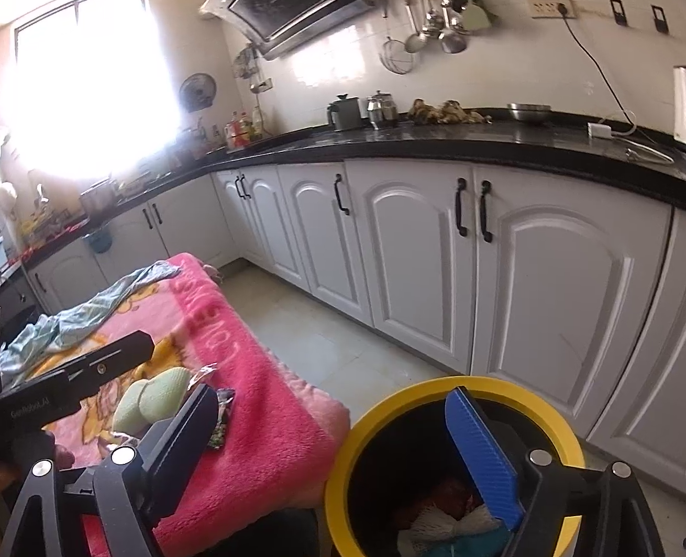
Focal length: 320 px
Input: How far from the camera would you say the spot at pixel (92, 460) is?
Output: about 26.4 cm
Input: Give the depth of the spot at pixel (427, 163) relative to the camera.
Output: about 64.9 cm
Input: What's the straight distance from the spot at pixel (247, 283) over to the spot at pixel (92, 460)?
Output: about 167.0 cm
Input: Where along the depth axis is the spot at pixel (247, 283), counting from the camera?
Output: about 190.1 cm
